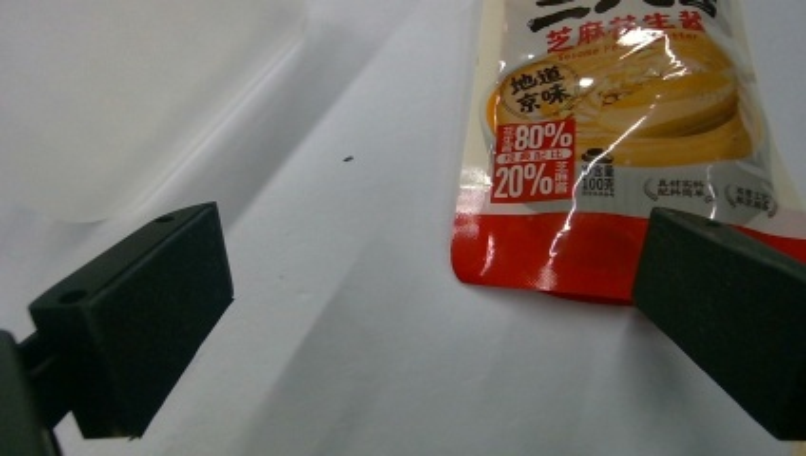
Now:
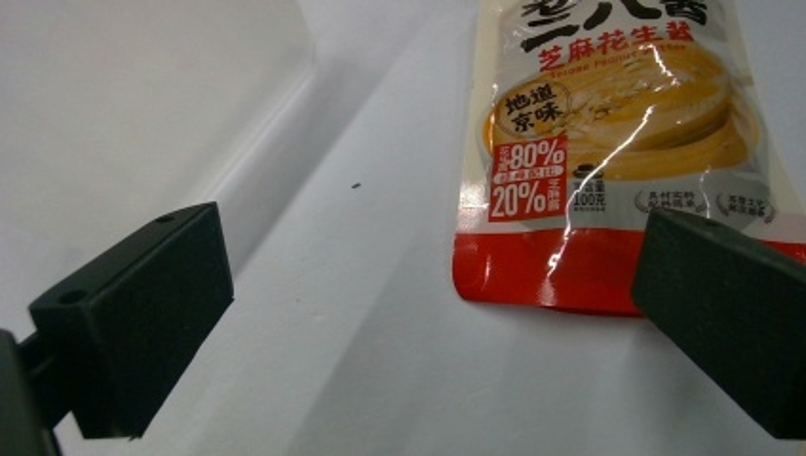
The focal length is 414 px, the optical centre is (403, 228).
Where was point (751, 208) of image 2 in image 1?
[757, 201]
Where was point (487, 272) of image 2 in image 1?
[488, 254]
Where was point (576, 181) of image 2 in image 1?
[584, 165]
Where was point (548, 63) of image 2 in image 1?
[556, 44]
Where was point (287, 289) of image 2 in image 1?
[270, 264]
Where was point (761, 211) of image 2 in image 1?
[765, 205]
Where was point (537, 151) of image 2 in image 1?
[543, 132]
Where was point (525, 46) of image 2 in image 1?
[533, 25]
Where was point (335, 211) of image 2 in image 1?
[324, 185]
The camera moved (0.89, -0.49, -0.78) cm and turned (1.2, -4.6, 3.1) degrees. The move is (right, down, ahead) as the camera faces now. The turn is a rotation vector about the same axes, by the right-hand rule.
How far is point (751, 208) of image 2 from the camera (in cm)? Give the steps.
In image 1: (757, 201)
Lens distortion: small
Corrected for the turn = (757, 201) rotated by (-1.2, 4.6, -3.1) degrees = (816, 186)
Disparity in x = 816 − 751 = 65 px
Pixels from centre = 816 − 403 = 413 px
Depth = (focal length × move right − pixels from centre × move ahead) / disparity = (414 × 0.89 − 413 × (-0.78)) / 65 = (368.46 − (-322.14)) / 65 = 690.6 / 65 = 10.6 cm
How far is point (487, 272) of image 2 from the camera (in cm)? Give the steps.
In image 1: (488, 254)
Lens distortion: small
Corrected for the turn = (488, 254) rotated by (-1.2, 4.6, -3.1) degrees = (525, 258)
Disparity in x = 525 − 487 = 38 px
Pixels from centre = 525 − 403 = 122 px
Depth = (focal length × move right − pixels from centre × move ahead) / disparity = (414 × 0.89 − 122 × (-0.78)) / 38 = (368.46 − (-95.16)) / 38 = 463.62 / 38 = 12.2 cm
